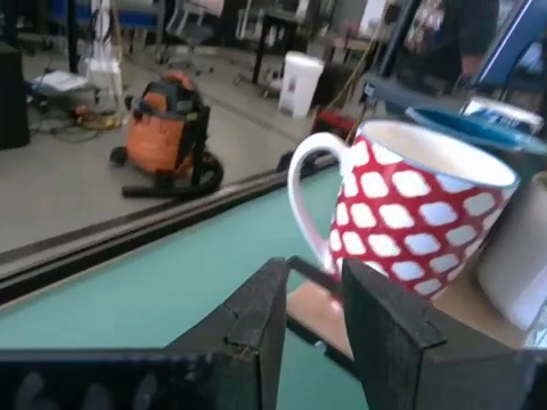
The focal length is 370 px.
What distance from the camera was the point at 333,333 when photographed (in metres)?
0.207

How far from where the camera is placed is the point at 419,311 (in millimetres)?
70

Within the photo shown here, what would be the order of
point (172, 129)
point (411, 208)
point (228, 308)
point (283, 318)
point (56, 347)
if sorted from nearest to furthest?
1. point (228, 308)
2. point (283, 318)
3. point (411, 208)
4. point (56, 347)
5. point (172, 129)

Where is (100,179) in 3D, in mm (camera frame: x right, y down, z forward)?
(-962, -143, 2073)

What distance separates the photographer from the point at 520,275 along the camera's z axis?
0.782 ft

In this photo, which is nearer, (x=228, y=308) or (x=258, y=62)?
(x=228, y=308)

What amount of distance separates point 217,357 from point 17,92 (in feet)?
8.296

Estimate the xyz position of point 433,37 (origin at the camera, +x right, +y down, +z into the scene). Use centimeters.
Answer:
(52.3, -54.8, 118.8)

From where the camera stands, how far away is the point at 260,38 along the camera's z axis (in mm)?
4648

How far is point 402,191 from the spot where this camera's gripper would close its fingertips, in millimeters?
81

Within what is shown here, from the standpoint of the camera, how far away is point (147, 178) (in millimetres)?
2185

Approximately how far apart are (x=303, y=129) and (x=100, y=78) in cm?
183.5

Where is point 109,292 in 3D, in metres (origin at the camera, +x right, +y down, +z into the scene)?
(-0.169, 0.090, 0.382)

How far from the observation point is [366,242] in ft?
0.624

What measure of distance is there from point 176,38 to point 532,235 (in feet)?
16.020

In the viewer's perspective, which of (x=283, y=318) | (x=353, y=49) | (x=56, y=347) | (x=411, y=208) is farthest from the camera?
(x=353, y=49)

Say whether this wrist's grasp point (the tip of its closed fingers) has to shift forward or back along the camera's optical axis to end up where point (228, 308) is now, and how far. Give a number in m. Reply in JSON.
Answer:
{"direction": "back", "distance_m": 0.037}

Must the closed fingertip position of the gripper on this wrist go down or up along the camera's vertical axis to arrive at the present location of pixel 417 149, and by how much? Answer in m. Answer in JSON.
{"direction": "up", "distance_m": 0.054}

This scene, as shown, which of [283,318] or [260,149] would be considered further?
[260,149]

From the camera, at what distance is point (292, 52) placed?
4.246 metres

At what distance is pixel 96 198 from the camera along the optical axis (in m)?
1.922

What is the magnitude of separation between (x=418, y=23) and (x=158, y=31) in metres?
3.918

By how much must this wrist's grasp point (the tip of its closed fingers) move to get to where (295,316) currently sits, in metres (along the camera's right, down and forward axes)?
(0.001, 0.045, 0.104)

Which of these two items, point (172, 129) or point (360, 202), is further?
point (172, 129)

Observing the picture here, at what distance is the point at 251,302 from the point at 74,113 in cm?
300.9

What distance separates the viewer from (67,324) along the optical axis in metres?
0.338

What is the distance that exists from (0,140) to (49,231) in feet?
2.736
